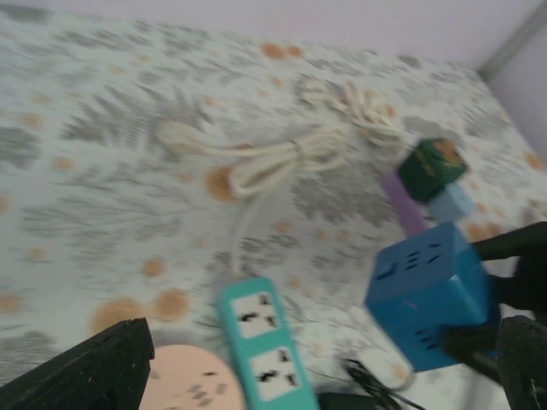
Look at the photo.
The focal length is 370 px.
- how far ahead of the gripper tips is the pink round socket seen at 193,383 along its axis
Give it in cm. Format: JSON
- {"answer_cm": 11.7}
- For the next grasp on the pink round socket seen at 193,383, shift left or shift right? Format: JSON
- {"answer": "left"}
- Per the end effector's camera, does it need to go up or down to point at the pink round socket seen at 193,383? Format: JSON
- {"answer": "down"}
